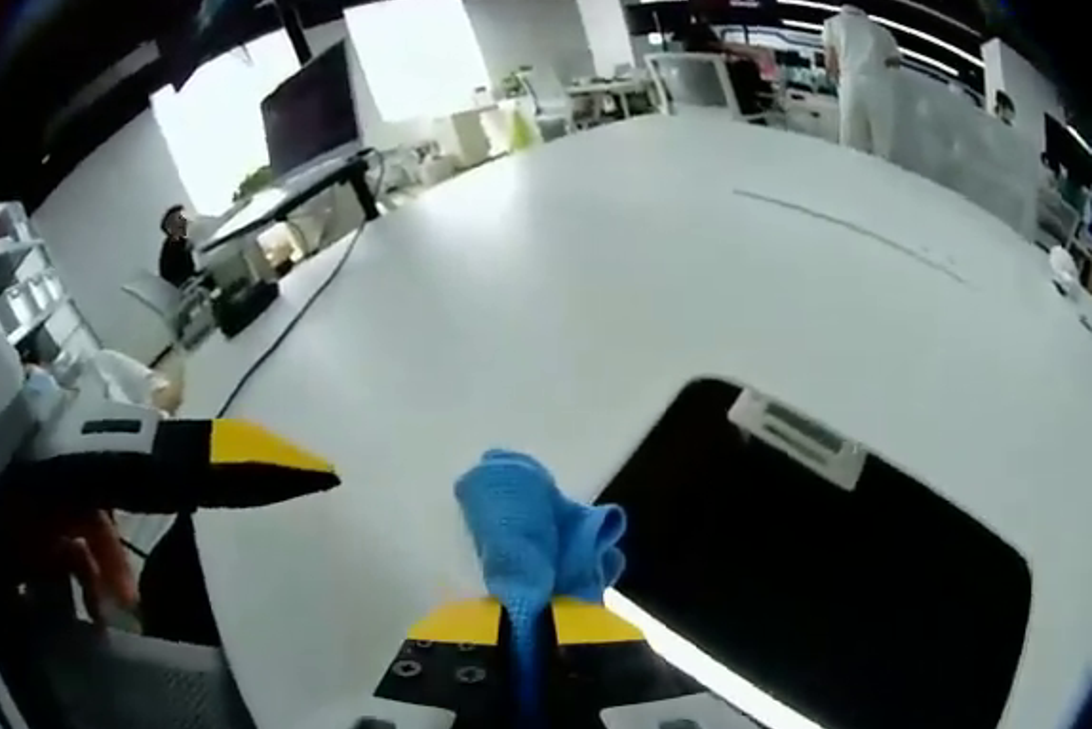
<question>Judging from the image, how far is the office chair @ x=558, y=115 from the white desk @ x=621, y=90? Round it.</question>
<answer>75 cm</answer>
